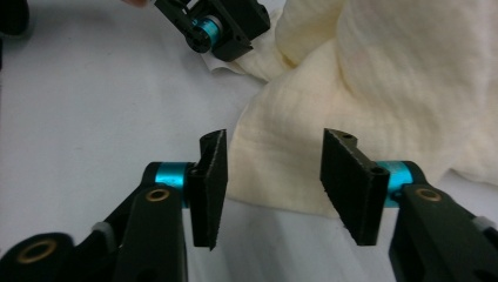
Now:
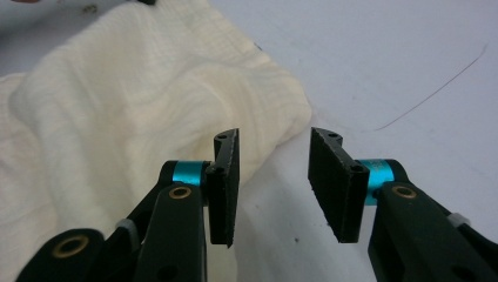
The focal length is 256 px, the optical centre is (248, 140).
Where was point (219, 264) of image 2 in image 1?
hidden
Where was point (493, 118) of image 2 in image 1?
out of view
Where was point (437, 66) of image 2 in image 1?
out of view
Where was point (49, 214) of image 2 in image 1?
hidden
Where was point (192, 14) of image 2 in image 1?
out of view
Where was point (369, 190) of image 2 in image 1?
on the gripper
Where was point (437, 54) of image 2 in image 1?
out of view
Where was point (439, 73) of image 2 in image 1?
out of view
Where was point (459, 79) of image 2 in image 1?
out of view
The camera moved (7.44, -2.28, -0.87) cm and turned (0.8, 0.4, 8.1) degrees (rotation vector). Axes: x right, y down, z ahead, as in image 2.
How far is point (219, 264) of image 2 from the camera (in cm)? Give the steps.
Match in image 1: hidden, so can't triangulate
Depth by eye ≈ 12.7 cm
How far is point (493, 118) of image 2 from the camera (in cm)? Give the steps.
Match in image 1: out of view, so can't triangulate
Depth by eye ≈ 15.5 cm
